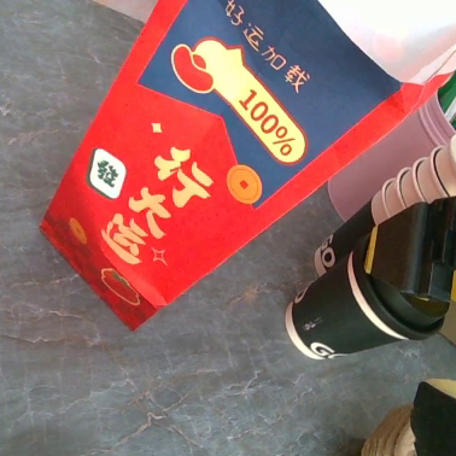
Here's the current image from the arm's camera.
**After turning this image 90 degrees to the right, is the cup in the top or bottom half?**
bottom

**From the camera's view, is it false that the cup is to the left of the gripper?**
yes

